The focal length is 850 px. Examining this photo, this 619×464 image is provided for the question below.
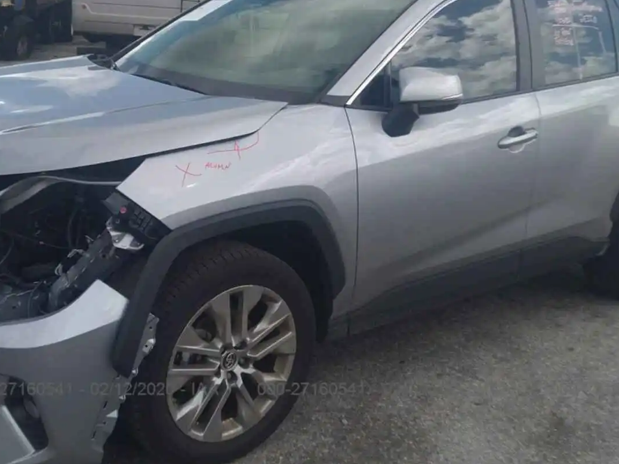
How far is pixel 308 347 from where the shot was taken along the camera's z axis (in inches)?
128

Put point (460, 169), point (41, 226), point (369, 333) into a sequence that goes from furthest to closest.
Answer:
point (369, 333)
point (460, 169)
point (41, 226)

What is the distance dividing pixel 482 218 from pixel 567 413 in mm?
885

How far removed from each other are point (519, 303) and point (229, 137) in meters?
2.54

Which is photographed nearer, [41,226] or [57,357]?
[57,357]

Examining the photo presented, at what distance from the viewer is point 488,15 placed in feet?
12.9

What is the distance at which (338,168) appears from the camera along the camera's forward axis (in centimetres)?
317

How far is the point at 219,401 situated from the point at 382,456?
0.70 metres

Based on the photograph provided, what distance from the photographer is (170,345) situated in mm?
2772

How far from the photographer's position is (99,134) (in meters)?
2.77

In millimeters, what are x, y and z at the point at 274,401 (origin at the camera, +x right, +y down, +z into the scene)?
(-131, 624, 3194)

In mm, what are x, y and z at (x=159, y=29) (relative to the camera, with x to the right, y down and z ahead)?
(-804, -1083, 4455)

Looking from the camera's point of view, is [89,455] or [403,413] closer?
[89,455]

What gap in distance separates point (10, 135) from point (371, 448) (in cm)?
178

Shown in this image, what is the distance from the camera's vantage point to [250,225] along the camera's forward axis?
2939mm

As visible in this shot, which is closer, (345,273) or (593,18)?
(345,273)

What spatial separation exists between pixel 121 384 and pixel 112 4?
1487 centimetres

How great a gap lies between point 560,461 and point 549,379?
0.69m

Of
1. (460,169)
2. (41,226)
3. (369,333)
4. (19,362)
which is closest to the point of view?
(19,362)

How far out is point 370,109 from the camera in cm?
334

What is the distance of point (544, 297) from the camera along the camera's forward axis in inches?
198

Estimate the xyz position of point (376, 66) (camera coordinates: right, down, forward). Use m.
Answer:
(0.27, -0.66, 3.41)

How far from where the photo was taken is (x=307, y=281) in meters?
3.33
